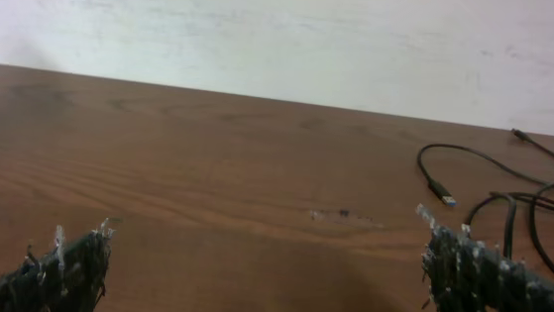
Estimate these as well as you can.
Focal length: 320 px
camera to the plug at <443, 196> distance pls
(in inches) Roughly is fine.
It's roughly 16 inches from the lens.
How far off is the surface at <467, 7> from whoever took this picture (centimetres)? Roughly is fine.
Looks like 51 centimetres.
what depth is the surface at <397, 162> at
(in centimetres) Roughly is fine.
47 centimetres from the camera.
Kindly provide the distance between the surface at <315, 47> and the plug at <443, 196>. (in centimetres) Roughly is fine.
Somewhere around 32 centimetres.
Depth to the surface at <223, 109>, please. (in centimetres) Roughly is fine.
Maybe 56 centimetres.
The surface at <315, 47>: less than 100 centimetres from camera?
Yep.
